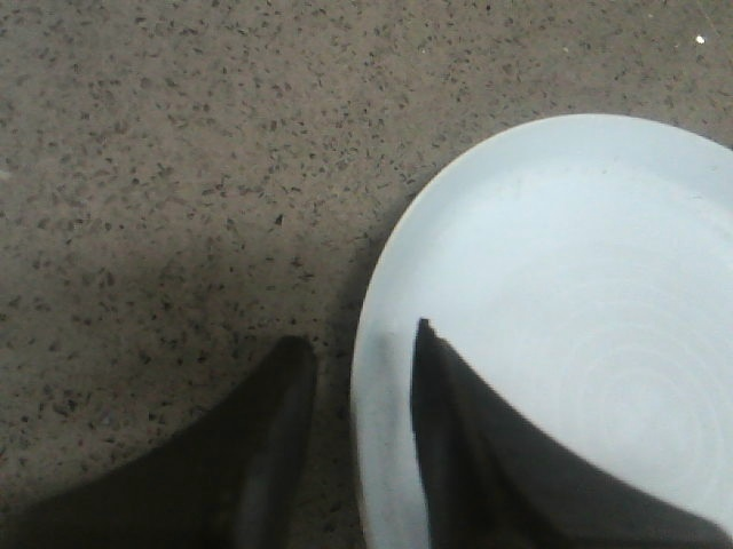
Determine whether the point at (586,164) is positioned at a distance of less than 350 millimetres from the camera. (Y/N)
Y

Check whether the distance from the camera to the point at (81,158) is below 63 millimetres. (Y/N)
N

Compute the depth of the point at (487,52) in camera coordinates. Answer in millimetres.
207 millimetres

Let me check the distance from the point at (377,507) to the point at (81,158). Answer in millimetres.
116 millimetres

Can you tell how far the point at (427,127) is from the camera? Answer in millimetres.
186 millimetres

Are the camera and the point at (377,507) separated by more than 50 millimetres? (Y/N)
Y

How far into the scene is the point at (348,20), counting from the camera? Answer in millimetres.
196 millimetres

How far from the camera would you say the point at (566,280) is? Answer in millimetres.
171 millimetres

